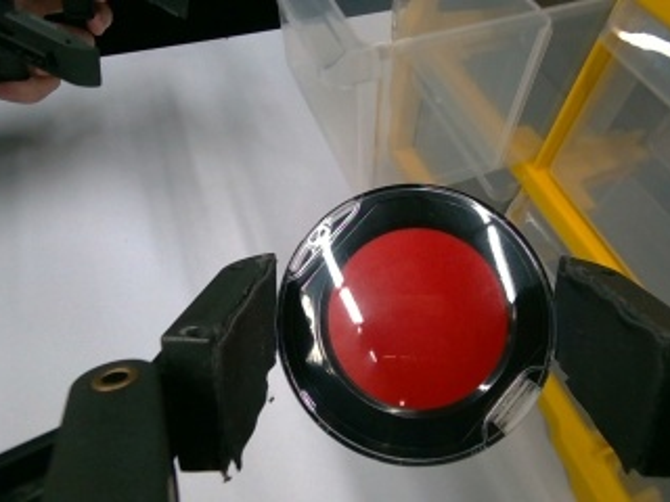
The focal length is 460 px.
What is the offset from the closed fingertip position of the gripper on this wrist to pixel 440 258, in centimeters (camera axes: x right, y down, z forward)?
(0.3, -0.5, -2.4)

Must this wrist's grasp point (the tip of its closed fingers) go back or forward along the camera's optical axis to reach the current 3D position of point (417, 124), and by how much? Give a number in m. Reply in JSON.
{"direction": "forward", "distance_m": 0.056}

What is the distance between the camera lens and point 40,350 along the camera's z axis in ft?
0.95

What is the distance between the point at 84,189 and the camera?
35.9 cm

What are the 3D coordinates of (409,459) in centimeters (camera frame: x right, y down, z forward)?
(1.3, 3.7, 7.9)

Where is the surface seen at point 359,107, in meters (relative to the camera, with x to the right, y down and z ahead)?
(0.008, -0.049, 0.154)

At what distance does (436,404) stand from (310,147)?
33.1cm

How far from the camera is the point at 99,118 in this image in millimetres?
401

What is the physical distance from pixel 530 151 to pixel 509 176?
22 millimetres

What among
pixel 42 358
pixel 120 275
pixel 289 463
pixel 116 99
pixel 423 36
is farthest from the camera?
pixel 116 99

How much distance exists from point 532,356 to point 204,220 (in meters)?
0.30

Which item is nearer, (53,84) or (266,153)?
(53,84)

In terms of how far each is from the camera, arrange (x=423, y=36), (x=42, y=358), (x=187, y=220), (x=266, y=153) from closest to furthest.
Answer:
(x=423, y=36), (x=42, y=358), (x=187, y=220), (x=266, y=153)

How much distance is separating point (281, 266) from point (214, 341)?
257mm

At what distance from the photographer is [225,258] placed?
32.7 centimetres

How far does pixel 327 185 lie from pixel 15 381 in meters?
0.24

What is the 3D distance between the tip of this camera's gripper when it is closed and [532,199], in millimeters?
137

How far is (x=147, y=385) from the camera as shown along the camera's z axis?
0.205 feet

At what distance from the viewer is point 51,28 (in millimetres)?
230

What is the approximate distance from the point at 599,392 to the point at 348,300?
47mm

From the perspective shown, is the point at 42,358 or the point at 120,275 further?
the point at 120,275

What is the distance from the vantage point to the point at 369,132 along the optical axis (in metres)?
0.16

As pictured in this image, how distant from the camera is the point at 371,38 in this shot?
0.48 metres

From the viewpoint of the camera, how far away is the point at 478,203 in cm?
8.7

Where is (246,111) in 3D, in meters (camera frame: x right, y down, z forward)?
(-0.078, -0.124, 0.412)

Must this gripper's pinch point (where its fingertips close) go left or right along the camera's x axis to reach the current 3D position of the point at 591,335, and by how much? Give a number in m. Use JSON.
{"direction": "right", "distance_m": 0.028}
